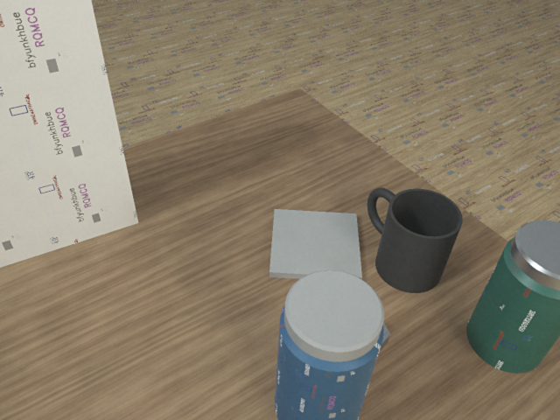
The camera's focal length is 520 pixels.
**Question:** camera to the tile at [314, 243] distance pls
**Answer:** 0.554 m.

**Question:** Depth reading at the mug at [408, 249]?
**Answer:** 0.483 m.

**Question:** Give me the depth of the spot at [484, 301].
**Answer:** 0.443 m.

